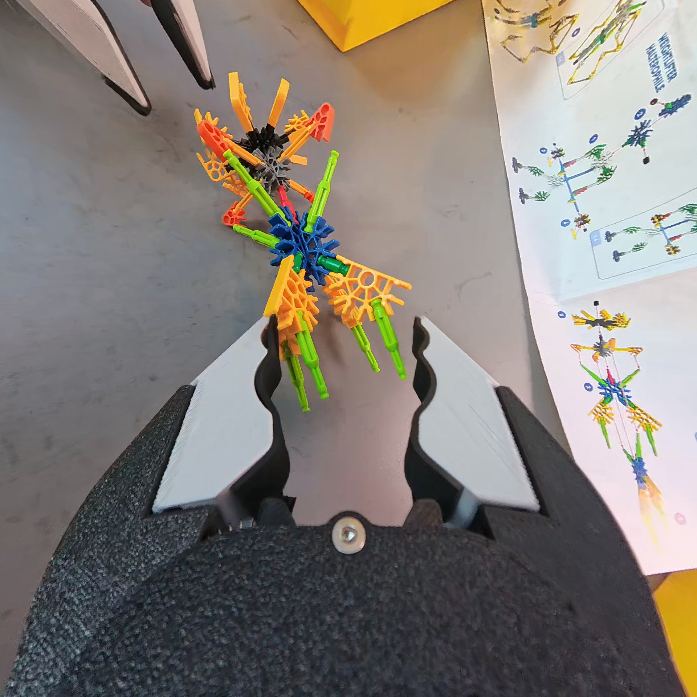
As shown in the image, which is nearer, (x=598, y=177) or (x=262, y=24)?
(x=262, y=24)

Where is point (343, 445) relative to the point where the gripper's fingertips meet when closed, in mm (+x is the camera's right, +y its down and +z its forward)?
(-3, 70, 14)

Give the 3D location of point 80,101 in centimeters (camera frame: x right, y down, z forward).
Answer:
(-14.3, -13.2, 15.6)

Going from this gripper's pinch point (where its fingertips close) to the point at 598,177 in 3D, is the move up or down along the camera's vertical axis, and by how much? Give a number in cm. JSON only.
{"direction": "up", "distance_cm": 12.8}

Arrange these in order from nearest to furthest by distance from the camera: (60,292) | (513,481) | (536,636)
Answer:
(536,636) → (513,481) → (60,292)

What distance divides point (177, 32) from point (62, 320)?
0.443ft

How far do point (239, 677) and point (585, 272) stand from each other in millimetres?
305

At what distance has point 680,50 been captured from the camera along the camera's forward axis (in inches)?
7.93

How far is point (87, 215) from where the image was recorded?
14.7 cm

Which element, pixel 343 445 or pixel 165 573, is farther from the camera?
pixel 343 445

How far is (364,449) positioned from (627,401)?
0.654 feet

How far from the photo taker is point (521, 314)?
232 millimetres

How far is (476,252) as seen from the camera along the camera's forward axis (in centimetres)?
22.9

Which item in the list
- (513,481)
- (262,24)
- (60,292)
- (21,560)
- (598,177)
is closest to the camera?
(513,481)

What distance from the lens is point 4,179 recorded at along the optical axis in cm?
13.8

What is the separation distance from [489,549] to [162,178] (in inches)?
8.40

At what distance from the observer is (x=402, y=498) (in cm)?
17.2

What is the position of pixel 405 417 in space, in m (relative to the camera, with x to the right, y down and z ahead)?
(0.035, 0.043, 0.182)

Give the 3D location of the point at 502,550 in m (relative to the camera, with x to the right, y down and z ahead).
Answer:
(0.026, 0.035, 0.050)

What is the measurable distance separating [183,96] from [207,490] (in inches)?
8.85

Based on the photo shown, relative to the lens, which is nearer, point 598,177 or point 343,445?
point 343,445

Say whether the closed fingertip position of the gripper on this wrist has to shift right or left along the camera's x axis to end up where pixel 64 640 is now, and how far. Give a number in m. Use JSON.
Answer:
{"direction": "left", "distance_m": 0.042}

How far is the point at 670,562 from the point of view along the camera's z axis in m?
0.174

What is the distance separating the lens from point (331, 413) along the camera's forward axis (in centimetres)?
16.8

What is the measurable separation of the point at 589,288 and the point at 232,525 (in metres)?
0.288

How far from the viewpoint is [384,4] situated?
0.209 m

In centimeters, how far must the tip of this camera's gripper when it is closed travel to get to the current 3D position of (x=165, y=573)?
12.1
